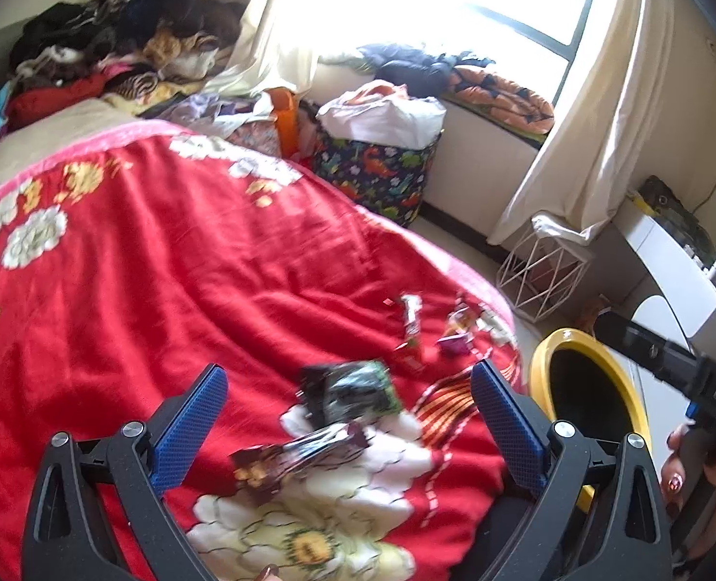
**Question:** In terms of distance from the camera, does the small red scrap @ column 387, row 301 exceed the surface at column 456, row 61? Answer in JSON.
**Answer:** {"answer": false}

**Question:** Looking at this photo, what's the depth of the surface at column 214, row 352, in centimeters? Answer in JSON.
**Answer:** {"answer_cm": 19.1}

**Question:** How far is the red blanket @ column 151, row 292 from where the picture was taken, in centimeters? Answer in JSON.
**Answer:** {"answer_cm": 19.1}

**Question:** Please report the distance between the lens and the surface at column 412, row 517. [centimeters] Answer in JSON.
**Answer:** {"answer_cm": 14.9}

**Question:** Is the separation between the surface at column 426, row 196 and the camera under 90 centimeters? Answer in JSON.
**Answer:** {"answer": false}

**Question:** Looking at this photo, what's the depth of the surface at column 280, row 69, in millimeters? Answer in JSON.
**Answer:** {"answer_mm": 1266}

